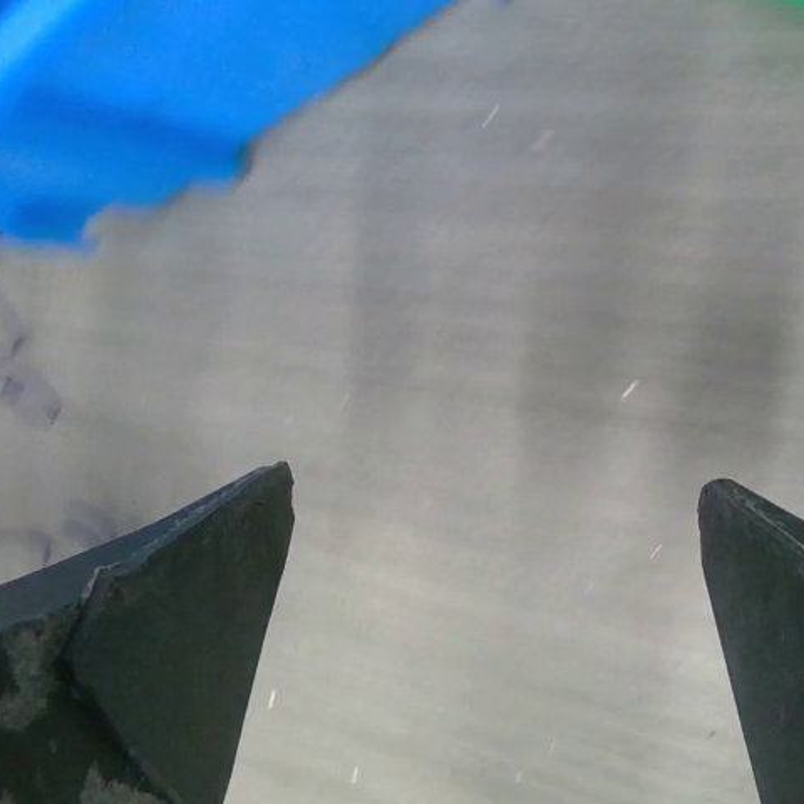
Q1. Would a gripper starting at the right edge of the image have less or more risk of hitting the blue bin seen at (x=103, y=101) than one at the left edge?
A1. Less.

Q2. If a spotlight crossed the photo starting at the left edge, would it light the blue bin seen at (x=103, y=101) before or after lighting the centre?
A2. Before.

